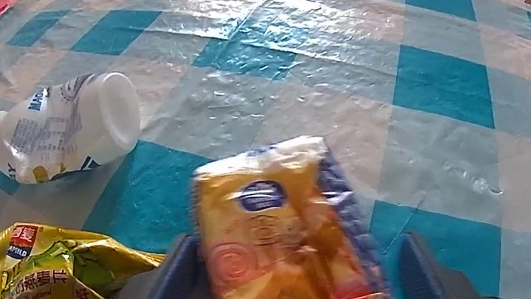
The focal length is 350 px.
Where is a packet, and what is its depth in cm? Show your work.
Location: (292, 256)
Edge pixels: (208, 275), (363, 227)
Span in the image = √((363 - 208)² + (275 - 227)²) = 162 px
Actual span ≈ 5.4 cm
Distance = focal length × actual span / span in the image = 350 × 5.4 / 162 = 11.7 cm
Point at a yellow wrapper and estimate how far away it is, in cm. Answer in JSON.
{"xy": [50, 272], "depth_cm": 8.3}
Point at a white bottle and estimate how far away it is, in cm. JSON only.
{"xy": [81, 124], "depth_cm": 12.7}
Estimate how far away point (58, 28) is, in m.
0.23
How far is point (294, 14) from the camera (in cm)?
22.2
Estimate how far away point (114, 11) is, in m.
0.24
